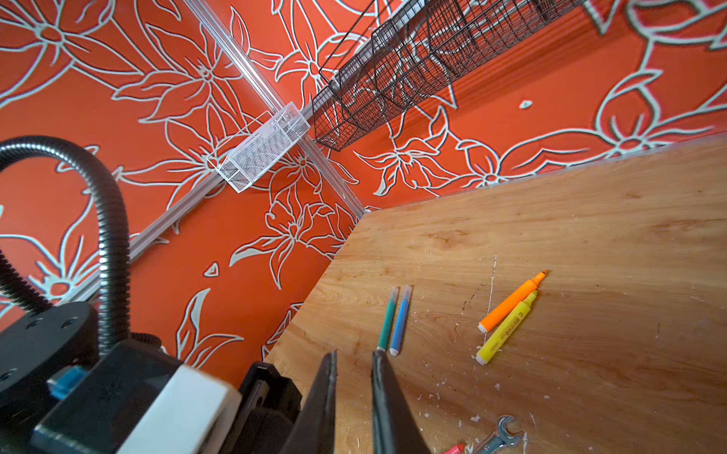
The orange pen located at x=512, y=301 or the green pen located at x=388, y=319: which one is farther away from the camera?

the green pen

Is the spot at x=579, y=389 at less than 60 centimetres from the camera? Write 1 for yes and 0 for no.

1

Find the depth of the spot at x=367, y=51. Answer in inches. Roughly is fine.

21 inches

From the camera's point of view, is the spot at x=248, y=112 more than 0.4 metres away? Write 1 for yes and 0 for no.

1

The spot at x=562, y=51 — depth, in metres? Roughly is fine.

0.41 metres

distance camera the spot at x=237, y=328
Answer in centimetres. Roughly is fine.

72 centimetres

